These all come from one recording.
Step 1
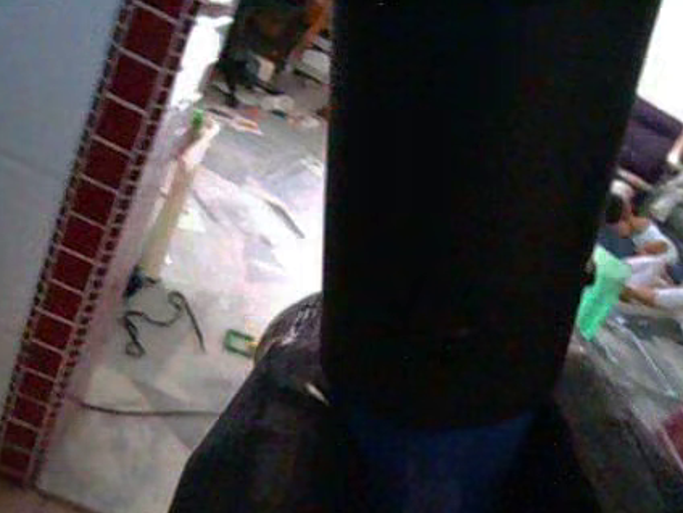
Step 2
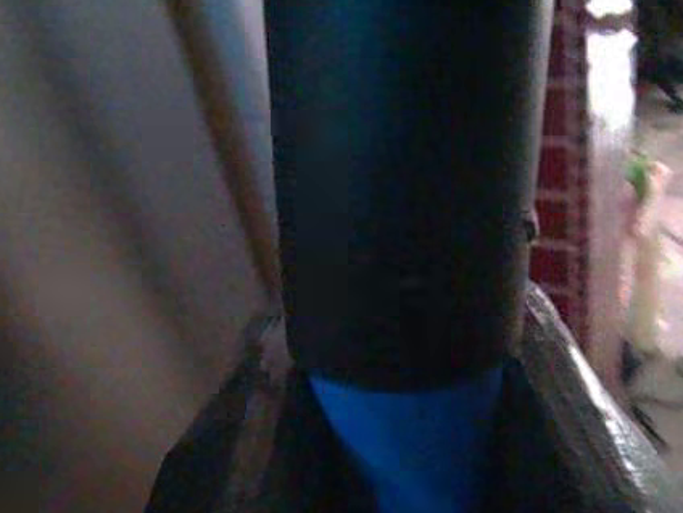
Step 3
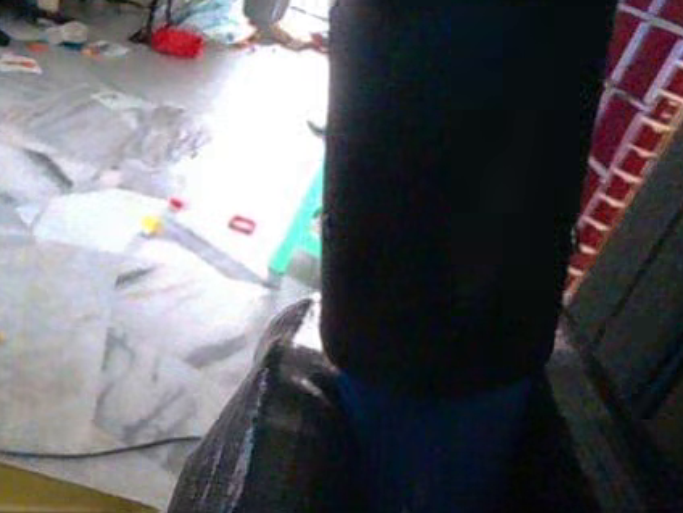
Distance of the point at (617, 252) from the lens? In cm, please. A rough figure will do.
46cm

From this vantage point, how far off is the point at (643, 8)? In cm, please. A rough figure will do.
48cm

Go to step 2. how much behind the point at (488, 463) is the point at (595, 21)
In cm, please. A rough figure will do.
43cm

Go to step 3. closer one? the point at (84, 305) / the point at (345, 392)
the point at (345, 392)

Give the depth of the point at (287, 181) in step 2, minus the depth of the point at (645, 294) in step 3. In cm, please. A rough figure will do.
-40cm

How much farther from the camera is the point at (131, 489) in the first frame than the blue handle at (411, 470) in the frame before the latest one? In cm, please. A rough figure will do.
95cm

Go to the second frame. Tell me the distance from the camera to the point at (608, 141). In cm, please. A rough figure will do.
60cm

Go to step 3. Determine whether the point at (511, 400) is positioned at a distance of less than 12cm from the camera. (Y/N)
Y

